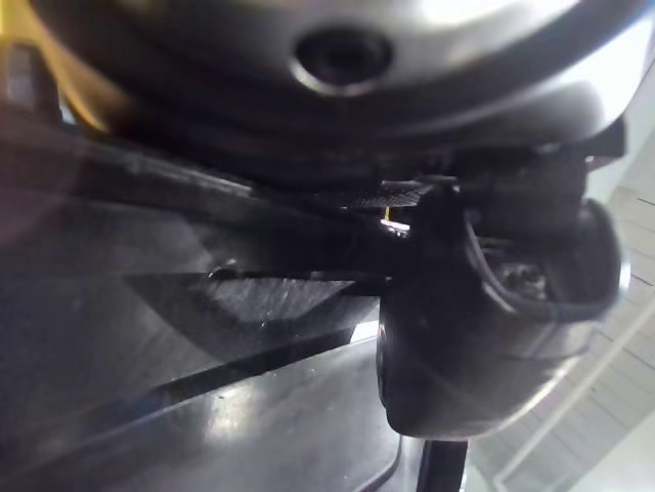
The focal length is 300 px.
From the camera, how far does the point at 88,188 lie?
5.3 centimetres

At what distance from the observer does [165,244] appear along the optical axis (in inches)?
2.48

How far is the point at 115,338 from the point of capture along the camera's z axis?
2.48 inches

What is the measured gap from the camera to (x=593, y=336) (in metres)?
0.051

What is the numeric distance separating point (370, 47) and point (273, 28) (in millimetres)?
12

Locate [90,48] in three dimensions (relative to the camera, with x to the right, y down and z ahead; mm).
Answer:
(-36, -30, 43)

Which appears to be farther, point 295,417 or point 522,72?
point 295,417

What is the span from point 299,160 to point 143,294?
4.3 centimetres

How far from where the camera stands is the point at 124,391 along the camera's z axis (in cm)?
6.7

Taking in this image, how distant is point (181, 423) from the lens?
3.08 inches

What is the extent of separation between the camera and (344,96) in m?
0.045

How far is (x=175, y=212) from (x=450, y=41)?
56 millimetres

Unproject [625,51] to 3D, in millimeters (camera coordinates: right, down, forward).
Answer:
(35, -26, 37)

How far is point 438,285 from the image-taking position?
0.058m

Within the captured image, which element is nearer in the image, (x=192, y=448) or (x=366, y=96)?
(x=366, y=96)

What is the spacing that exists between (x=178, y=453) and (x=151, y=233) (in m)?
0.059

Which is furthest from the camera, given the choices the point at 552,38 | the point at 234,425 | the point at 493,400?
the point at 234,425

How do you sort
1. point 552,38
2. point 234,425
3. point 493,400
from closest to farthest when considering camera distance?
point 552,38
point 493,400
point 234,425

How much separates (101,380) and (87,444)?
0.016 metres

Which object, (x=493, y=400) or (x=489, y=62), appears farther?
(x=493, y=400)

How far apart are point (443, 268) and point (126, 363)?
6.9 centimetres

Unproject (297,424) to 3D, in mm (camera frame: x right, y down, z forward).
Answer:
(-14, 54, 102)

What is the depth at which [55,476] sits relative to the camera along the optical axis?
6.3cm
